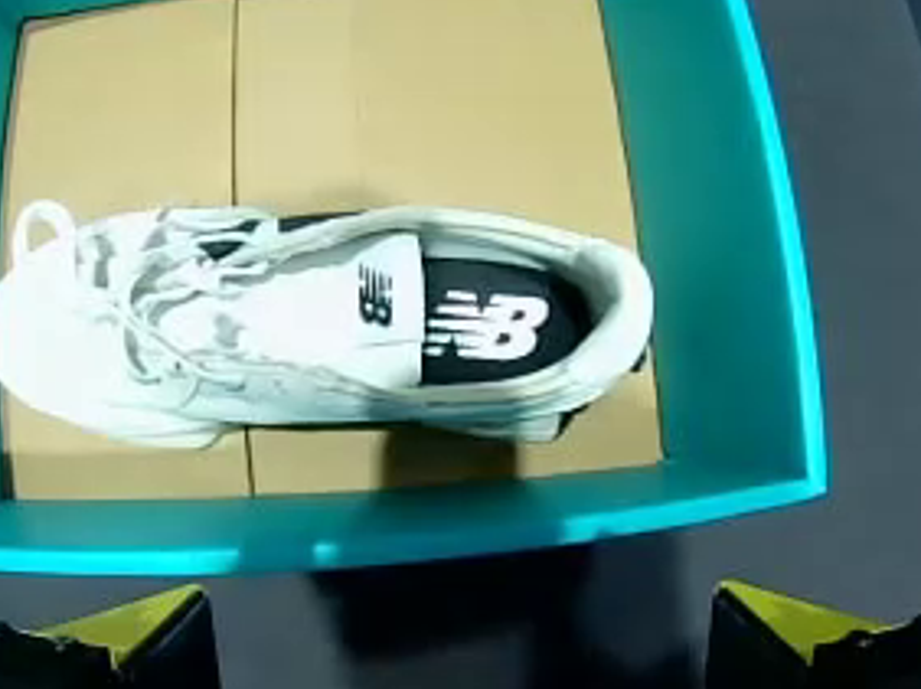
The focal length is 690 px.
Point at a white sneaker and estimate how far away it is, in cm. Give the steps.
Pixel: (321, 321)
Edge pixels: (318, 425), (321, 216)
Size in the image = sqrt((321 - 318)^2 + (425 - 216)^2) = 209 px
Real size: about 7.5 cm
Distance = focal length * real size / size in the image = 690 * 7.5 / 209 = 24.8 cm
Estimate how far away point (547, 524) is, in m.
0.21
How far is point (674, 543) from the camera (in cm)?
35.5
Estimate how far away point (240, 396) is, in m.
0.24
